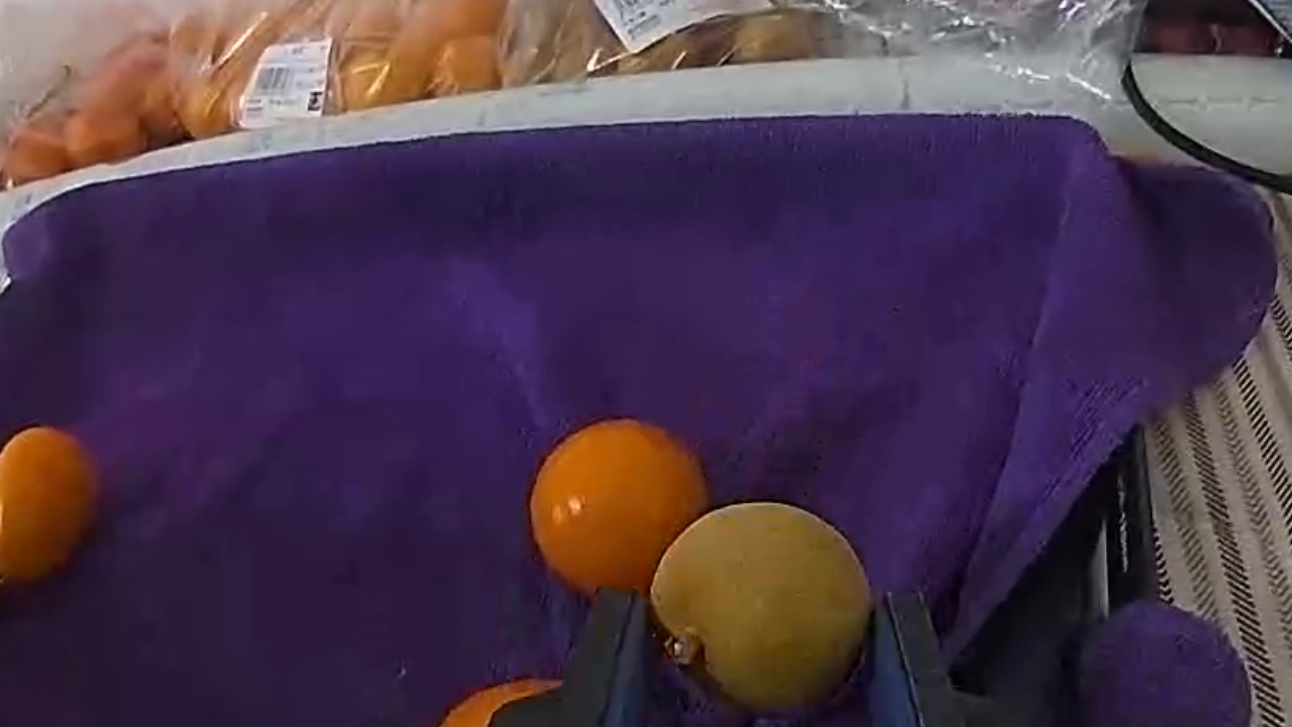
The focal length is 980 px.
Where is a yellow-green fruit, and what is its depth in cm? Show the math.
Location: (761, 597)
Opposite edges: (680, 535), (850, 665)
Apparent span = √((850 − 680)² + (665 − 535)²) = 214 px
Physical span ≈ 2.6 cm
Distance from the camera = focal length × physical span ÷ apparent span = 980 × 2.6 ÷ 214 = 11.9 cm
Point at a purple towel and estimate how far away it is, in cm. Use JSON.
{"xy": [321, 375], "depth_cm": 24.1}
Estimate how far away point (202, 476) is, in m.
0.223
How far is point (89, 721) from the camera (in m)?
0.173
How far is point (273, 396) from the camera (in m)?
0.239
